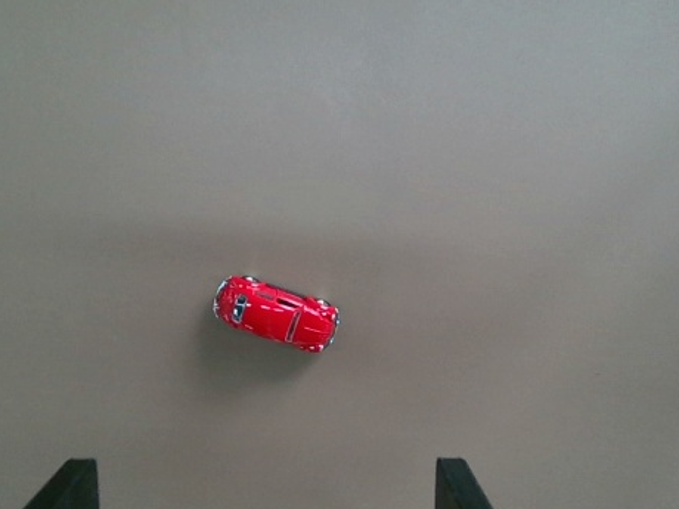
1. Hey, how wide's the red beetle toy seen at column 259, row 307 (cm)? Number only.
4.3
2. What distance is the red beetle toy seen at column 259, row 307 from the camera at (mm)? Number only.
473
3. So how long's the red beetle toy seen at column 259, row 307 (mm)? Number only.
105
